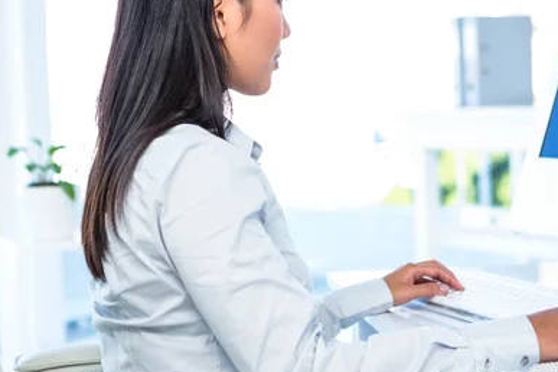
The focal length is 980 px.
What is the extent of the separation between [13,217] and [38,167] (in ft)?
2.48

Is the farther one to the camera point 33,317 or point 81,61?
point 81,61

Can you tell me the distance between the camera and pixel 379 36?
480 cm

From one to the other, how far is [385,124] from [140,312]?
152 inches

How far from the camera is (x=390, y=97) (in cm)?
482

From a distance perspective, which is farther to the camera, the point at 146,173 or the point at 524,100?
the point at 524,100

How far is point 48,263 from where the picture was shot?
138 inches

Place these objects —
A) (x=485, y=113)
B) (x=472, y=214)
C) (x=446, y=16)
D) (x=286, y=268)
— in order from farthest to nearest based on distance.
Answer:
(x=446, y=16)
(x=472, y=214)
(x=485, y=113)
(x=286, y=268)

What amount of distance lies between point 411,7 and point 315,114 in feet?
2.45

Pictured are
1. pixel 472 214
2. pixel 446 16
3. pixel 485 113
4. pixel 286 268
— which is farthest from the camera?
pixel 446 16

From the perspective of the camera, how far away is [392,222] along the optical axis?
5.04 metres

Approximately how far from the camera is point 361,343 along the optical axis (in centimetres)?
101

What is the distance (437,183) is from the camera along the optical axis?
333 cm

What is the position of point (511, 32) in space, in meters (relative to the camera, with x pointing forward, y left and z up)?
(3.01, -0.72, 0.47)

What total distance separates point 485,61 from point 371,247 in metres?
2.18

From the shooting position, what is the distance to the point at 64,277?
386cm

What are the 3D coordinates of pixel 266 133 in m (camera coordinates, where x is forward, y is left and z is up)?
(5.03, 0.07, 0.27)

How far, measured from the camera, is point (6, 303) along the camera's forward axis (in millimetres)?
3730

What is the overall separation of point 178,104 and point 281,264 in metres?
0.25

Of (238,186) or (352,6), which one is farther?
(352,6)

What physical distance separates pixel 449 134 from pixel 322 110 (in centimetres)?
189

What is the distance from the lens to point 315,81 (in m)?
4.98

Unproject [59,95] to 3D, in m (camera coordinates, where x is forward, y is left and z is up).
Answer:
(4.17, 0.94, 0.39)
